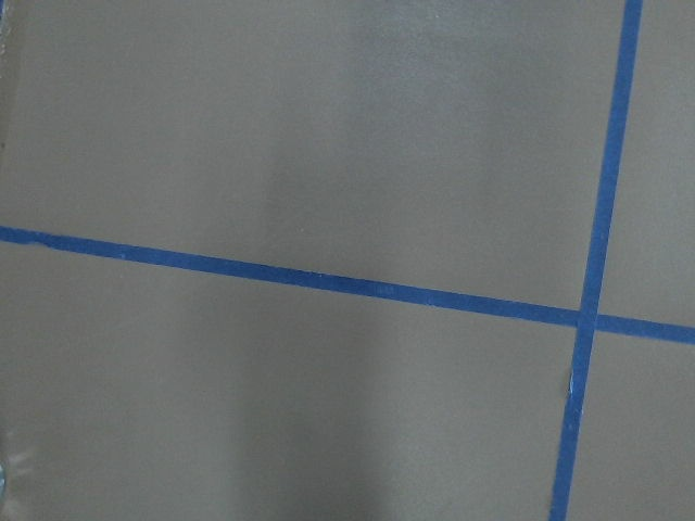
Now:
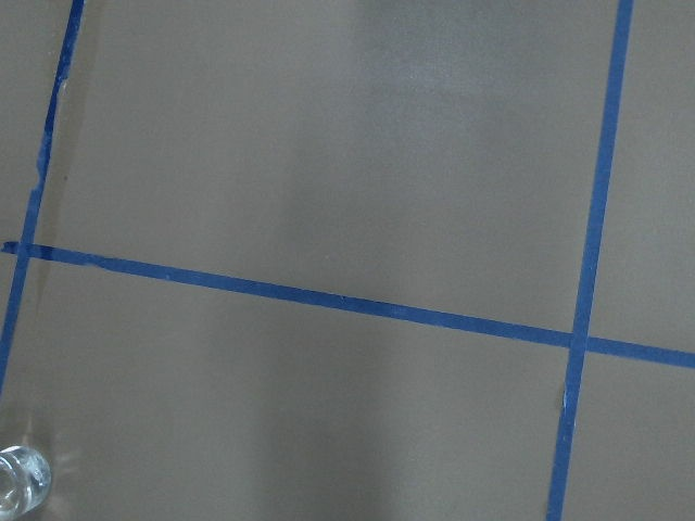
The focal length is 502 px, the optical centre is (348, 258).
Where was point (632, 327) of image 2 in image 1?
[647, 302]
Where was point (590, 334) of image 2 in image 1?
[600, 312]
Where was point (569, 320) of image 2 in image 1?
[577, 297]
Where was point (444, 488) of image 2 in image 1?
[438, 484]
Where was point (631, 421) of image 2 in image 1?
[645, 407]
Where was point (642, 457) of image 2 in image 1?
[656, 446]
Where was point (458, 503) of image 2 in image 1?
[453, 499]
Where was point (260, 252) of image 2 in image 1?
[226, 226]
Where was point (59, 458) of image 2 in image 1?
[12, 458]
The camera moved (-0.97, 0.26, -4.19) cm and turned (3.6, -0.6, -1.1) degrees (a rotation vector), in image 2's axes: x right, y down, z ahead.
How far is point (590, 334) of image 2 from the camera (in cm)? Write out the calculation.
Match in image 1: (600, 312)
Lens distortion: small
With the camera's turn undone = (600, 312) rotated by (-3.6, 0.6, 1.1) degrees = (608, 350)
Disparity in x = 608 − 590 = 18 px
Pixels from centre = 608 − 348 = 260 px
Depth = (focal length × move right − pixels from centre × move ahead) ÷ disparity = (502 × (-0.97) − 260 × (-4.19)) ÷ 18 = (-486.94 − (-1089.4)) ÷ 18 = 602.46 ÷ 18 = 33.5 cm
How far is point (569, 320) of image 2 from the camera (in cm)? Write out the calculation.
Match in image 1: (577, 297)
Lens distortion: small
With the camera's turn undone = (577, 297) rotated by (-3.6, 0.6, 1.1) degrees = (584, 334)
Disparity in x = 584 − 569 = 15 px
Pixels from centre = 584 − 348 = 236 px
Depth = (focal length × move right − pixels from centre × move ahead) ÷ disparity = (502 × (-0.97) − 236 × (-4.19)) ÷ 15 = (-486.94 − (-988.84)) ÷ 15 = 501.9 ÷ 15 = 33.5 cm
